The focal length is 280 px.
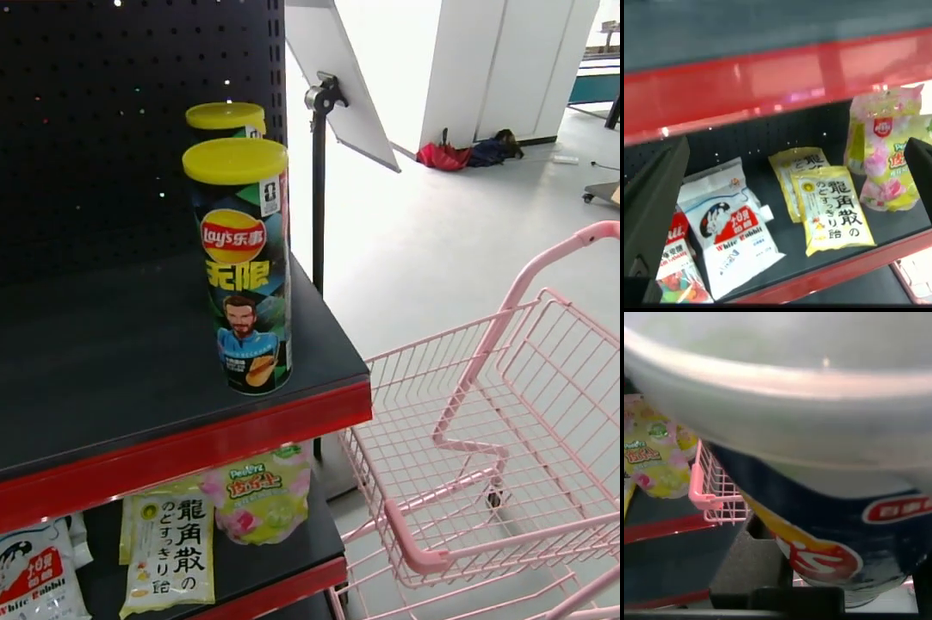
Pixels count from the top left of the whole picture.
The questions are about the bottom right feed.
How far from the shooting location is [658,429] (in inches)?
25.41

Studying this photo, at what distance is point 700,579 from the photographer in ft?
3.43

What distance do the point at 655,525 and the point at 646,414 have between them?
26.2cm

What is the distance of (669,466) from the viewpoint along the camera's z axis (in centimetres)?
69.1

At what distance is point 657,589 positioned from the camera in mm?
1057

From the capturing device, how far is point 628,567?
1110 millimetres

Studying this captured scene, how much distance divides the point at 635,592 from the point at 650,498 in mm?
496

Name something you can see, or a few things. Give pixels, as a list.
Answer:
- pink wire cart [714, 483]
- clear plastic lid [842, 415]

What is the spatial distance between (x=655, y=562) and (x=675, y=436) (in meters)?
0.66

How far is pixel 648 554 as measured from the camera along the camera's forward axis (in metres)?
1.12

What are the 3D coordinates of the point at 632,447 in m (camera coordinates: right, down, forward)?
(-0.309, -0.040, 0.670)

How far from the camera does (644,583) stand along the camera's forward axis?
107.4 cm

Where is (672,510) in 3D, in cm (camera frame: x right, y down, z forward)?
(-25.0, 10.9, 73.7)

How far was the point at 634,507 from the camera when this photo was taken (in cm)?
75.4
